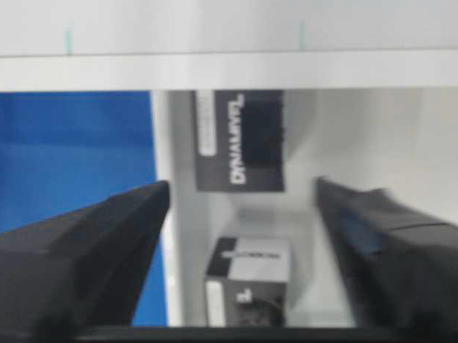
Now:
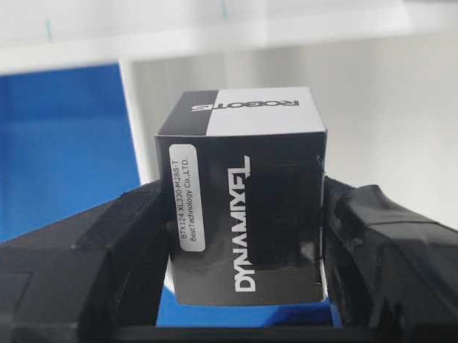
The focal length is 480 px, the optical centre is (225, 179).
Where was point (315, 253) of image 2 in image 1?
moved
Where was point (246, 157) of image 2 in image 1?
moved
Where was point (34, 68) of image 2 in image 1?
[45, 90]
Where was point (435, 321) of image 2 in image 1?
on the gripper
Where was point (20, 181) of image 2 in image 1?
[17, 216]
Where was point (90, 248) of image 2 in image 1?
on the gripper
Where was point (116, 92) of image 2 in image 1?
[142, 122]
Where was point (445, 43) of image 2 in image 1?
out of view
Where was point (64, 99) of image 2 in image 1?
[79, 125]
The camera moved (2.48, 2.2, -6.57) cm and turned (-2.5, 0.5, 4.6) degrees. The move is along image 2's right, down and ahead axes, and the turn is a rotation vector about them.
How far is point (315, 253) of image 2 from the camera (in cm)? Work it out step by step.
Match in image 1: it moved, so can't triangulate
Estimated depth: about 13.7 cm
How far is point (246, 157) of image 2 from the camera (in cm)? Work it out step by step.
Match in image 1: it moved, so can't triangulate
Estimated depth: about 12.1 cm
